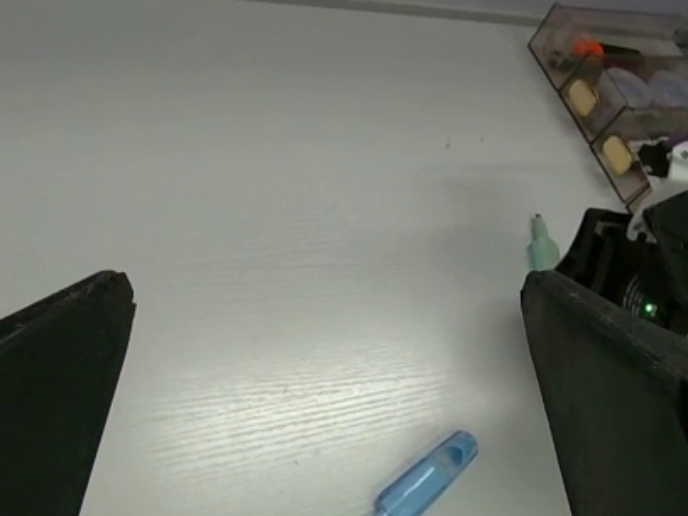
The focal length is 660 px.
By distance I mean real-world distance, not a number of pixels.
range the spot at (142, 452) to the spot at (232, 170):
23.1 cm
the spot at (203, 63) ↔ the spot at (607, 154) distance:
41.9 cm
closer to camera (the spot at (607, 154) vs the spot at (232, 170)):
the spot at (232, 170)
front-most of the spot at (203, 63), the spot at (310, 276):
the spot at (310, 276)
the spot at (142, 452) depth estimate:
40.6 cm
